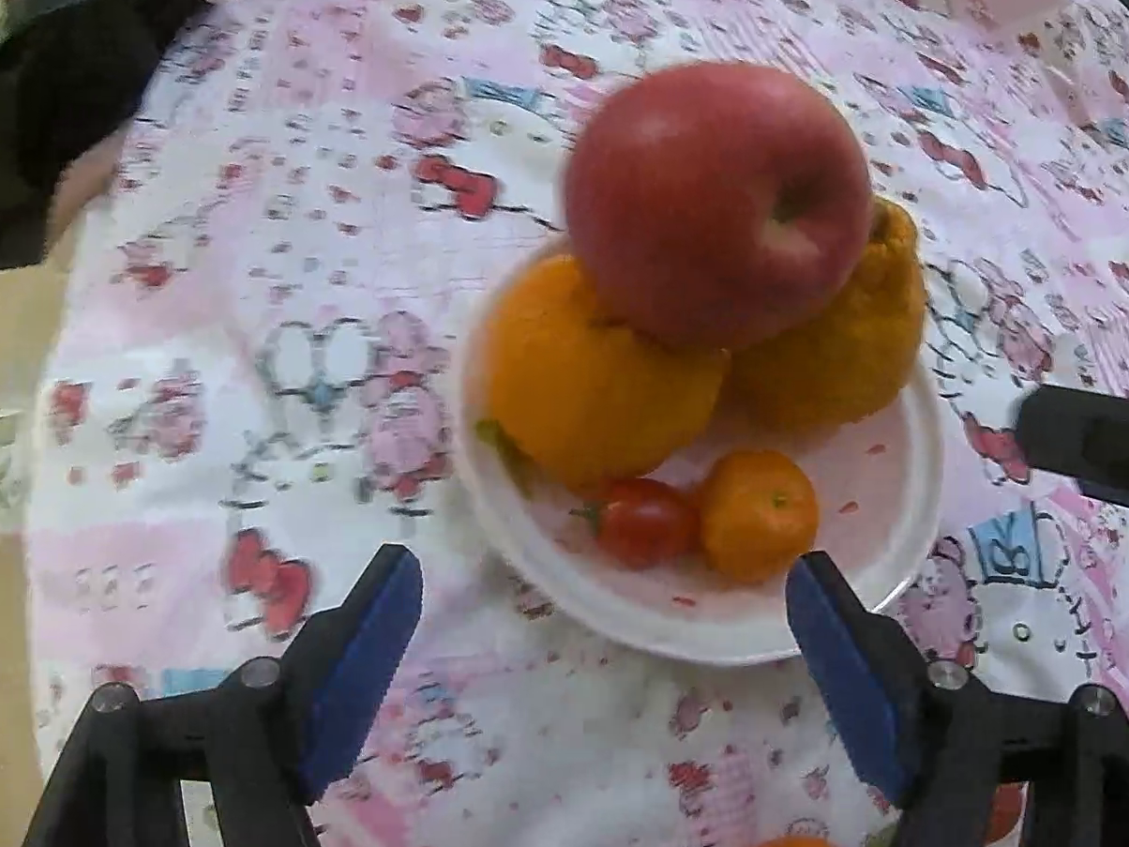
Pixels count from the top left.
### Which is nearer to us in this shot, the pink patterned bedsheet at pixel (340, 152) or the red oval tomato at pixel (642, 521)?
The red oval tomato.

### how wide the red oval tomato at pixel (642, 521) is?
Approximately 3.3 centimeters.

